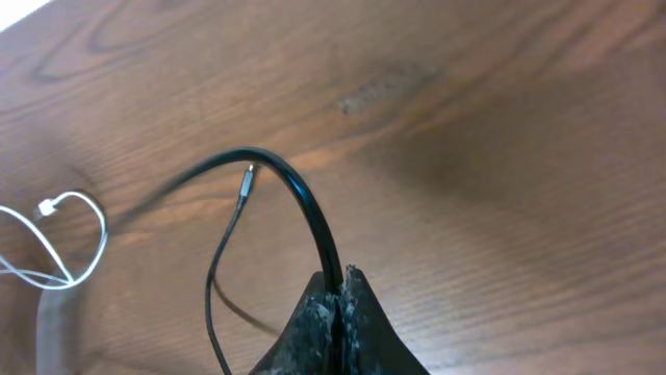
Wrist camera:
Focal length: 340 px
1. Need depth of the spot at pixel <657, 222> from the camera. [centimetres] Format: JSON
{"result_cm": 20.1}
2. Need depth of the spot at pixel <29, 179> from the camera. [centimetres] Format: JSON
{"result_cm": 37.4}
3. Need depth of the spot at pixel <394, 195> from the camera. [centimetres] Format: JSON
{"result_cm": 25.1}
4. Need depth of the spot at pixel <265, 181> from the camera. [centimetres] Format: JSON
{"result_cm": 28.5}
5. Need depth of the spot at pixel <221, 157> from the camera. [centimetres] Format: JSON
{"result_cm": 30.4}
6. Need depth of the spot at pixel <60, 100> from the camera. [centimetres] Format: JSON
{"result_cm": 38.4}
